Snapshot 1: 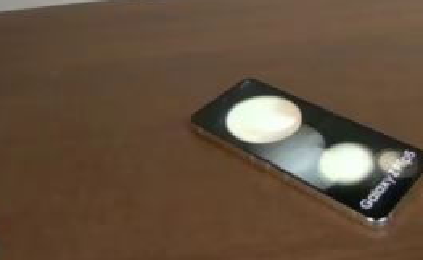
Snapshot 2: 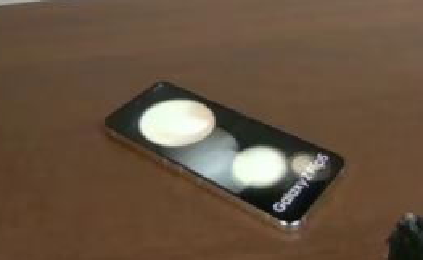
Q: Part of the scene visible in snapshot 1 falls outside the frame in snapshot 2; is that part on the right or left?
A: Left.
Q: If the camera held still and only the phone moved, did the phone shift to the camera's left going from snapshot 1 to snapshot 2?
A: Yes.
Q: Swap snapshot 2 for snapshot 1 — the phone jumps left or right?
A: Right.
